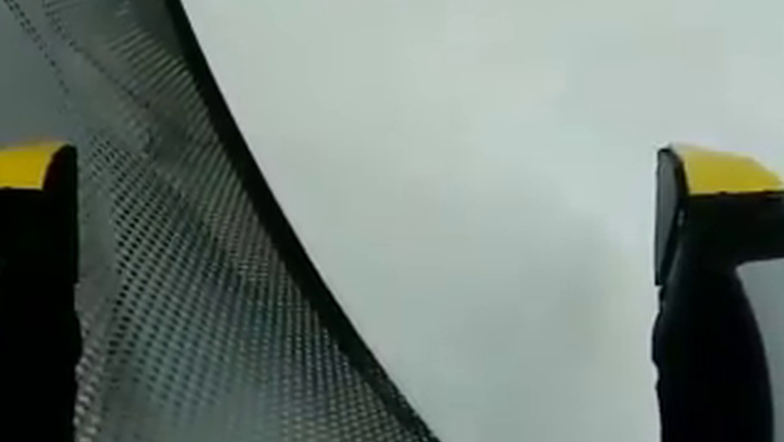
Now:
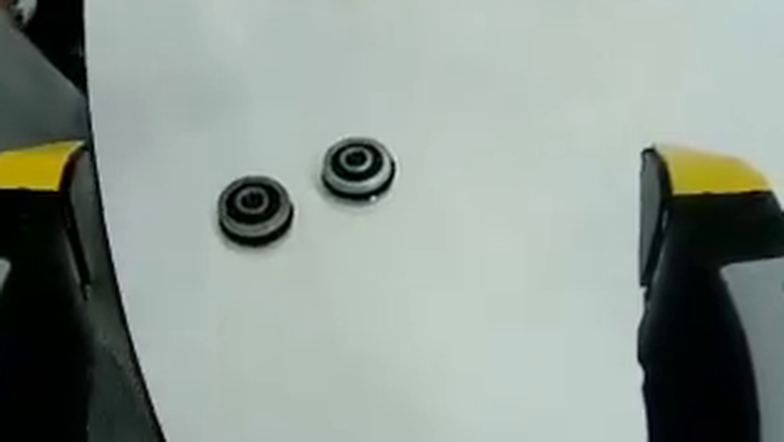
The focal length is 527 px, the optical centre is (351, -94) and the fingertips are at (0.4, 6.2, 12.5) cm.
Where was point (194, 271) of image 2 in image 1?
out of view
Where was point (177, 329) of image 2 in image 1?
[265, 46]
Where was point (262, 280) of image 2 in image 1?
out of view
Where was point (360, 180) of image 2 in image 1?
out of view
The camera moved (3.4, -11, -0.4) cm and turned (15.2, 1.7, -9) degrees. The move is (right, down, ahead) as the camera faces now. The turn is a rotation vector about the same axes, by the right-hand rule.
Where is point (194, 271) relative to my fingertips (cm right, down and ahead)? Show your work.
Match in image 1: out of view, so can't triangulate
Depth by eye ≈ 23.1 cm
Right of the camera ≈ -8.7 cm
Down from the camera ≈ 20.2 cm
Offset = (right, down, depth) - fingertips = (-8.7, 20.2, 23.1) - (0.4, 6.2, 12.5) = (-9.1, 14.0, 10.6) cm
If I closed now, would that point be between the fingertips? no
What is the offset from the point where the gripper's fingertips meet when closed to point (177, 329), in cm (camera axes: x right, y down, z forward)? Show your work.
Match in image 1: (265, 46)
Lens distortion: too large to triangulate
Depth by eye ≈ 19.5 cm
Right of the camera ≈ -9.0 cm
Down from the camera ≈ 21.8 cm
Offset = (right, down, depth) - fingertips = (-9.0, 21.8, 19.5) - (0.4, 6.2, 12.5) = (-9.4, 15.6, 7.0) cm
If I closed now, would that point be between the fingertips? no
